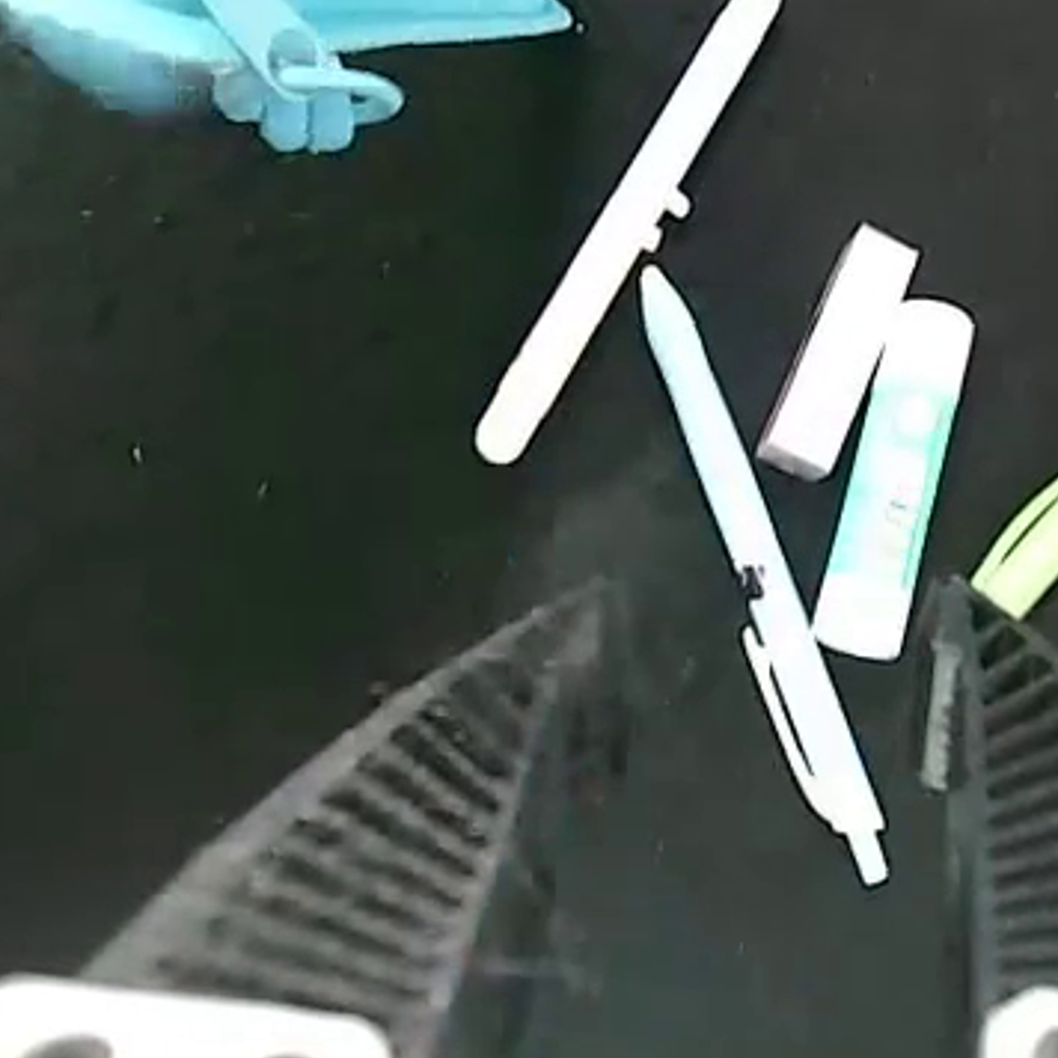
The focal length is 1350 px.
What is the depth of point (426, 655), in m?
0.287
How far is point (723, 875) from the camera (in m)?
0.284
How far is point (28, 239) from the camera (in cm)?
29.7
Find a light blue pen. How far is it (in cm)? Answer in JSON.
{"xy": [789, 664], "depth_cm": 28.2}
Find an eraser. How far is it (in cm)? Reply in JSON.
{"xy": [815, 411], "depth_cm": 28.6}
